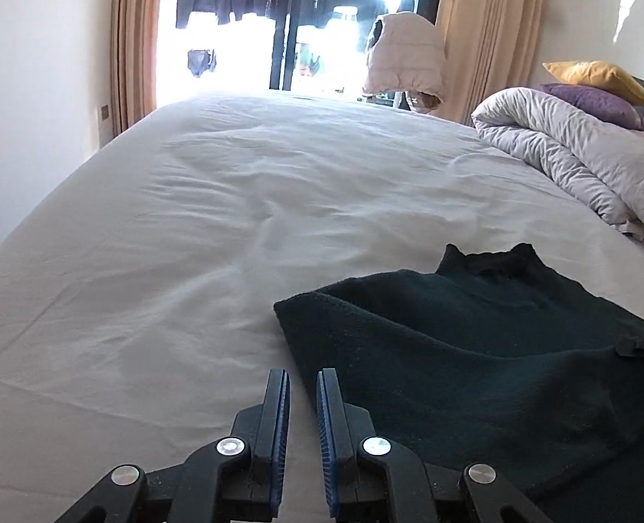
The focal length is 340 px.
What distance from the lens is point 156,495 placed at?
0.06 metres

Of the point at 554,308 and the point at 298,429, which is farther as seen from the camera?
the point at 554,308

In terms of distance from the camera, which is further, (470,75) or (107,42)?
(470,75)

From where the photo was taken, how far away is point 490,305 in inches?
12.65

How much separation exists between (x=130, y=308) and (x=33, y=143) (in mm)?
1562

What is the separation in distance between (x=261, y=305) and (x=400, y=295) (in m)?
0.12

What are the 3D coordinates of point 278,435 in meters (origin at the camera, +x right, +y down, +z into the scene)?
(-0.011, 0.044, 0.080)

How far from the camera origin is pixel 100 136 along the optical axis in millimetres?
1802

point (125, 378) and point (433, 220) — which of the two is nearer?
point (125, 378)

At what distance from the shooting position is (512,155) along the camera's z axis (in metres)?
1.29

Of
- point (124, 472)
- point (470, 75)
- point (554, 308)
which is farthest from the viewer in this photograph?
point (470, 75)

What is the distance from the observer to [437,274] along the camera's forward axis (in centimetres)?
35.7

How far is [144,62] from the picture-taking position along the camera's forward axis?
5.663ft

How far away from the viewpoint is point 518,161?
1166mm

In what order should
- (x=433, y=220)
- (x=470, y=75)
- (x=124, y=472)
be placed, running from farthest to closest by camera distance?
(x=470, y=75)
(x=433, y=220)
(x=124, y=472)

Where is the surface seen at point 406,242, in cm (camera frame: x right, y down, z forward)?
(10.3, -2.4, 41.5)

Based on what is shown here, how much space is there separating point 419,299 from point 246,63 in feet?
11.16

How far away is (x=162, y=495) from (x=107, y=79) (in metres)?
2.42

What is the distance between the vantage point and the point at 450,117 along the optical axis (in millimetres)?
2336

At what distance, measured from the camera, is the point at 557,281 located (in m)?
0.37

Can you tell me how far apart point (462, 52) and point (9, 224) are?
116.55 inches

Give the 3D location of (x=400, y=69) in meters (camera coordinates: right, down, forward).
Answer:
(0.533, -1.277, 2.004)

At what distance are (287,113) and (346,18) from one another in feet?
7.74
